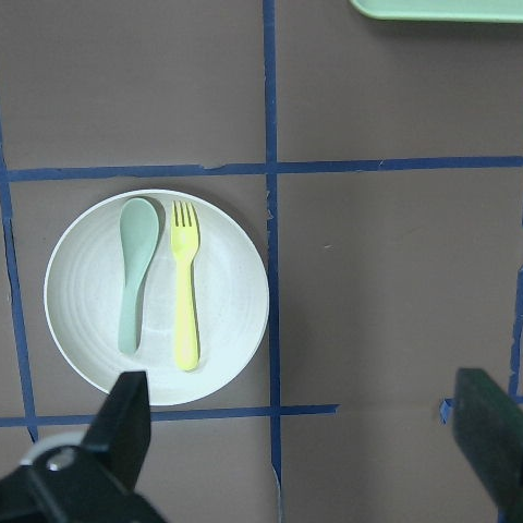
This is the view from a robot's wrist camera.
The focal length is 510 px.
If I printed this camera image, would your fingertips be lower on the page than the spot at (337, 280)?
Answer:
yes
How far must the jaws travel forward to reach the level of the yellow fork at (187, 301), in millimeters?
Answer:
~301 mm
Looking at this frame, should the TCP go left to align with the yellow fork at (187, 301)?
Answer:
yes
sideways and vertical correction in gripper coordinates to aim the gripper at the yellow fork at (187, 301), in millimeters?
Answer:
left 88 mm, down 63 mm
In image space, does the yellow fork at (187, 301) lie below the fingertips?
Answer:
no
